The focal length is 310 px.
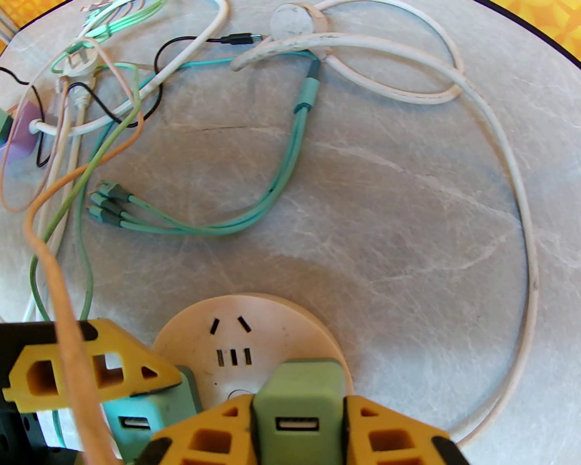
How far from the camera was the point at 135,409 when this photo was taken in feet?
0.255

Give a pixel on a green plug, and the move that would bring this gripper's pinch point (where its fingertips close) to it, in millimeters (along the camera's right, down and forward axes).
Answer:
(297, 391), offset (-1, -11, -14)

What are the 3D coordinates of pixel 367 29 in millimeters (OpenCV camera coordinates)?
(54, -161, 172)

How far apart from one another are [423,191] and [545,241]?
0.332ft

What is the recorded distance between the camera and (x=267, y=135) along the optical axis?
0.542 ft

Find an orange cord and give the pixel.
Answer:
(50,254)

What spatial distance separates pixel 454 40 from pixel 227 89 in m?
0.182

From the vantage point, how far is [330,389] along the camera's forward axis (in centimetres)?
7.7

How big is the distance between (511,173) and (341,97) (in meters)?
0.122

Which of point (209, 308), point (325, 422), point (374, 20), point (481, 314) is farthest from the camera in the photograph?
point (374, 20)

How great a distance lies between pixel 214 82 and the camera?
17.2 cm

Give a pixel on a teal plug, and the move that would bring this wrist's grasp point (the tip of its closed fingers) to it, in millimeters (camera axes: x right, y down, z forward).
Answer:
[136, 419], offset (-55, 8, -11)

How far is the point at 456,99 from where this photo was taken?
6.41 inches

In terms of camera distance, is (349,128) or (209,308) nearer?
(209,308)

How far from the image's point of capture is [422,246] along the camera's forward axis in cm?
15.4

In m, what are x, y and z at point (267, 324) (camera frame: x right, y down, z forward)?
(-0.011, 0.032, 0.125)

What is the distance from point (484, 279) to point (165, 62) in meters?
0.261

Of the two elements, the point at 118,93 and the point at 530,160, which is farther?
the point at 118,93

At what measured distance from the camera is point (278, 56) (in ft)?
0.565

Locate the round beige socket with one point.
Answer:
(245,336)

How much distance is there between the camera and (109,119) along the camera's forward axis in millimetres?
166
